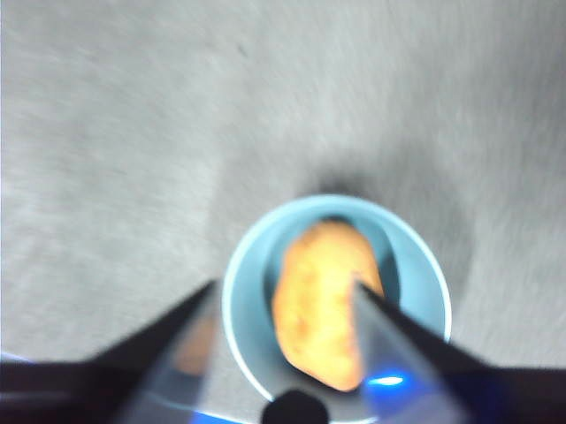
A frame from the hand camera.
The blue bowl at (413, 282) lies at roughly 23 centimeters from the camera.
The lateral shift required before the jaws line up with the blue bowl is 7 centimeters right.
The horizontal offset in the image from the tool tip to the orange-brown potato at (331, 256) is 2 centimeters right.
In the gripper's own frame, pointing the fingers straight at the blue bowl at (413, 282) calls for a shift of 7 centimeters right and 5 centimeters down.
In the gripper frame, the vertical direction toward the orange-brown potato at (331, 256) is down.
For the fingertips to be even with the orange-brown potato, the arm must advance 7 centimeters.
